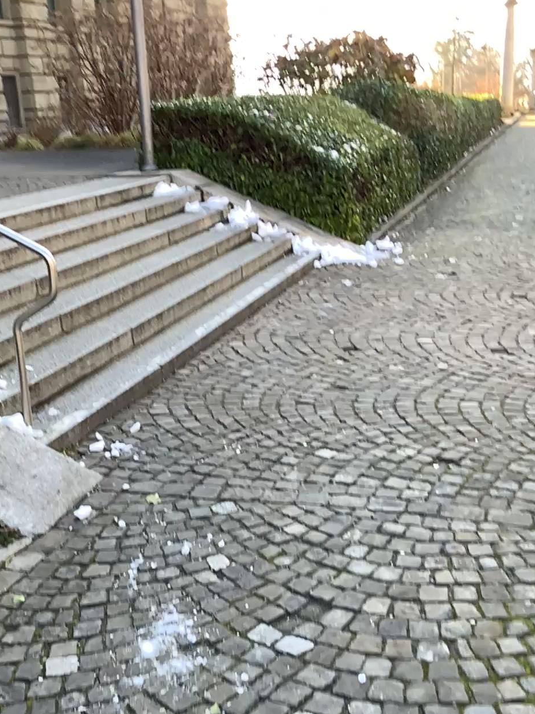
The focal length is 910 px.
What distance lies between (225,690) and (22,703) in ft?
1.93

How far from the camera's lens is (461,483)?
3992 millimetres

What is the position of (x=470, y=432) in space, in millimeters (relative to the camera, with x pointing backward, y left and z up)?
(-4578, -1018, -379)

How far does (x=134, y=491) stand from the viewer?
4.04m

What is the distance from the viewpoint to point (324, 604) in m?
3.04

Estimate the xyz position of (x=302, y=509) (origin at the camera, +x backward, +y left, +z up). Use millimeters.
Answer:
(-3786, -146, -639)

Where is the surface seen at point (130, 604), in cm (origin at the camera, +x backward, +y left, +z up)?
(-310, 47, -85)

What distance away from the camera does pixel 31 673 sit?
2.73 metres

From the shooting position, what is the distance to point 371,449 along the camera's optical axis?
440 centimetres

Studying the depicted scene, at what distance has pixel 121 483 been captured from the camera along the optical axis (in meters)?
4.13

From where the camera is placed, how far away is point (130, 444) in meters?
4.55

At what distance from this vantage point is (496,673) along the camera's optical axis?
8.61 ft

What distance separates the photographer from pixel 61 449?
14.7ft
